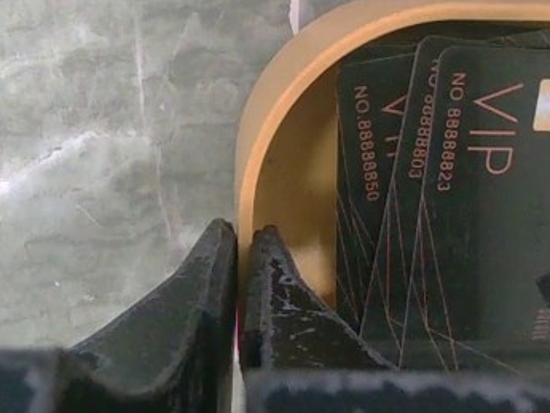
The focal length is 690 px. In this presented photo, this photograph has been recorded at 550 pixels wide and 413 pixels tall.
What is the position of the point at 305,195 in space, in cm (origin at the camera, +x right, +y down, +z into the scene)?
(0.7, -0.3, 16.0)

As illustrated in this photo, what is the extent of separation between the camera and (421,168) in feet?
0.46

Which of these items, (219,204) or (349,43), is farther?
(219,204)

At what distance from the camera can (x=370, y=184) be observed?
0.14 m

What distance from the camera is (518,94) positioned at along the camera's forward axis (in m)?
0.14

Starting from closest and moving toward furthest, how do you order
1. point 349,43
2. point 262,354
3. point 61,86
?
point 262,354
point 349,43
point 61,86

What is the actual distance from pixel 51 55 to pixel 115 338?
8.5 cm

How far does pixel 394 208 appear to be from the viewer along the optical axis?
0.14 meters

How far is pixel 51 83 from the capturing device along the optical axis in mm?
151

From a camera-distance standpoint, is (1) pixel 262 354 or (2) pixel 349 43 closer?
(1) pixel 262 354

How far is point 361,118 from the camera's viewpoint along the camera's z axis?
0.450 feet

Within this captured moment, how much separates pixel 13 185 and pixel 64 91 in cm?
2.5

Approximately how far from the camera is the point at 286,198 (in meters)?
0.16

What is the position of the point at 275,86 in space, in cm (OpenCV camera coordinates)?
(0.0, -2.3, 13.1)

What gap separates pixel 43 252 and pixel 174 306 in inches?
3.12

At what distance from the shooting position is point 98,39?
0.15 meters

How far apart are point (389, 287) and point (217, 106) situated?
0.187 ft

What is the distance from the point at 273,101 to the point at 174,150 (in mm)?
44

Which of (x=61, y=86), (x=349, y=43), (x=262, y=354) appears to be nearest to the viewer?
(x=262, y=354)

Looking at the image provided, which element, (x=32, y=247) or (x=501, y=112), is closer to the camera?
(x=501, y=112)

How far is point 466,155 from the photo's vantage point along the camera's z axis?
0.14 metres

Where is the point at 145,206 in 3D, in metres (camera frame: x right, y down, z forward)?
(-0.031, 0.000, 0.166)

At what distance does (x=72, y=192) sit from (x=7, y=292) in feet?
0.10
